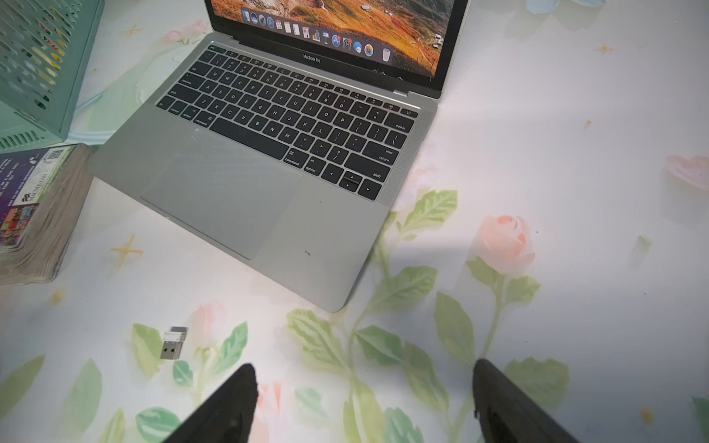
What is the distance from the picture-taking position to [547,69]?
0.265 meters

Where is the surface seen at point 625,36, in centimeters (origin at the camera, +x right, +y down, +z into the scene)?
(29.4, -19.7, 27.3)

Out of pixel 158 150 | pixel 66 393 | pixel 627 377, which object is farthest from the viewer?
pixel 158 150

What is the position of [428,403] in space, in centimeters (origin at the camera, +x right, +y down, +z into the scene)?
(4.8, 11.0, 16.8)

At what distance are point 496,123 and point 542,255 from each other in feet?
0.416

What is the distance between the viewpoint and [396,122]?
24.8 cm

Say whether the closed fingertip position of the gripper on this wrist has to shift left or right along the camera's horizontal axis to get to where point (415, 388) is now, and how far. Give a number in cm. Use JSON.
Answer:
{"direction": "right", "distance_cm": 3.9}

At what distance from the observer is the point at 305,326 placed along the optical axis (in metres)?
0.194

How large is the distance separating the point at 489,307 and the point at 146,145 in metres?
0.366

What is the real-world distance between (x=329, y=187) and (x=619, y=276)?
23.5cm

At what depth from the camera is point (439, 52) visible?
22.7 cm

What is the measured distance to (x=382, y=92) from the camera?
0.864 feet

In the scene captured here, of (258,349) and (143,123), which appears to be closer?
(258,349)

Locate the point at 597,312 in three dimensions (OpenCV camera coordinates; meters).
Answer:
(0.173, 0.056, 0.179)

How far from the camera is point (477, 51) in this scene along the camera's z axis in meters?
0.283

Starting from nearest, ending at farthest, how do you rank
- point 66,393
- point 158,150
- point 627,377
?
point 627,377 < point 66,393 < point 158,150

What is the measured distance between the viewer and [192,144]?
26.4 centimetres

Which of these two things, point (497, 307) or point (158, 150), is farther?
point (158, 150)

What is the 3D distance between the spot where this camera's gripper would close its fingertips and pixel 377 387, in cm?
9.6

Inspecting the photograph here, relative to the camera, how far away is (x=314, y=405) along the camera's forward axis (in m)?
0.174

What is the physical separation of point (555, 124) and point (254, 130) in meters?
0.299

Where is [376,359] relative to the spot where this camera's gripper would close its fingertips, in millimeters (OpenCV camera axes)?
(13, 38, 86)

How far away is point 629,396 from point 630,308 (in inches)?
2.14

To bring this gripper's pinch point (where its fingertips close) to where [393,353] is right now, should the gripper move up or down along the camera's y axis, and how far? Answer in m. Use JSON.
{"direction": "down", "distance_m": 0.034}

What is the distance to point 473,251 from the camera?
0.664 feet

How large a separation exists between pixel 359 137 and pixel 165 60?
298 millimetres
